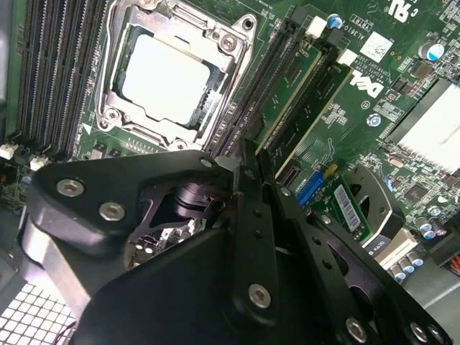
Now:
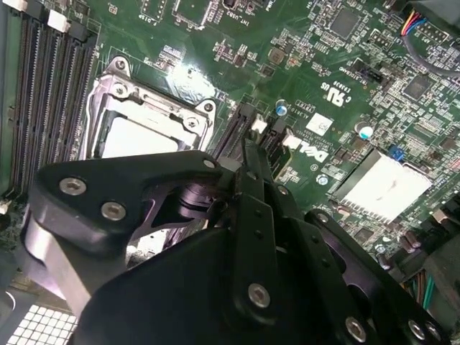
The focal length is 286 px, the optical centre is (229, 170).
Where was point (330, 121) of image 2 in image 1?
[390, 42]
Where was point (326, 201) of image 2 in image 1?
[376, 149]
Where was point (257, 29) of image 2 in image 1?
out of view
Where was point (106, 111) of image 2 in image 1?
[130, 27]
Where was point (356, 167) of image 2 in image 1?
[415, 105]
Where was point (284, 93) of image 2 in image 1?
[338, 4]
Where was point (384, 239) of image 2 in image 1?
[439, 200]
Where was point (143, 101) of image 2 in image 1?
[173, 14]
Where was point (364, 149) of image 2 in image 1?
[427, 80]
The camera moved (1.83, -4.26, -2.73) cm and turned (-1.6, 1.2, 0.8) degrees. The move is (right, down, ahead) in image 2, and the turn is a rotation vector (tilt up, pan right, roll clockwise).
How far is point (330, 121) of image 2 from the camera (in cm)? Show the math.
Match in image 1: (390, 42)
Lens distortion: small
Without the rotation = (390, 42) rotated by (1.6, -1.2, -0.8) degrees = (382, 32)
Shift in y = 32 - 121 = -89 px
Pixels from centre = 32 - 170 = -138 px
Depth = (focal length × move down - pixels from centre × move ahead) / shift = (286 × (-4.26) - (-138) × (-2.73)) / (-89) = (-1218.36 - 376.74) / (-89) = -1595.1 / (-89) = 17.9 cm
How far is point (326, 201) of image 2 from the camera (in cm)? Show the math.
Match in image 1: (376, 149)
Lens distortion: small
Without the rotation = (376, 149) rotated by (1.6, -1.2, -0.8) degrees = (369, 139)
Shift in y = 139 - 201 = -62 px
Pixels from centre = 139 - 170 = -31 px
Depth = (focal length × move down - pixels from centre × move ahead) / shift = (286 × (-4.26) - (-31) × (-2.73)) / (-62) = (-1218.36 - 84.63) / (-62) = -1302.99 / (-62) = 21.0 cm
